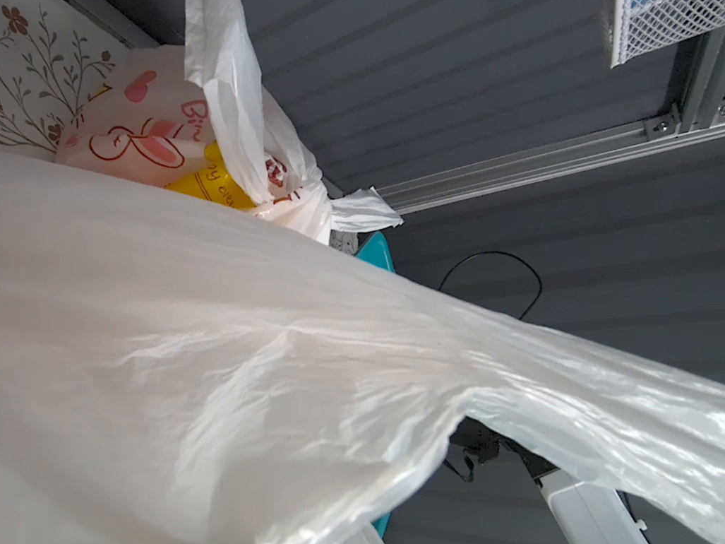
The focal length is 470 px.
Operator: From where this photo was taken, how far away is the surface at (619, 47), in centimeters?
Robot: 37 cm
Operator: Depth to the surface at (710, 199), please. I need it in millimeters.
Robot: 722 mm
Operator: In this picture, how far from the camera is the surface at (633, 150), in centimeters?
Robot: 75 cm
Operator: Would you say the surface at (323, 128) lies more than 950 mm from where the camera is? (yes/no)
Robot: no
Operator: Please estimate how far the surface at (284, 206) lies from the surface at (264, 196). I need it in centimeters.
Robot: 2 cm
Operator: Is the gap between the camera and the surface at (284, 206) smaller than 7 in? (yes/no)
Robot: no
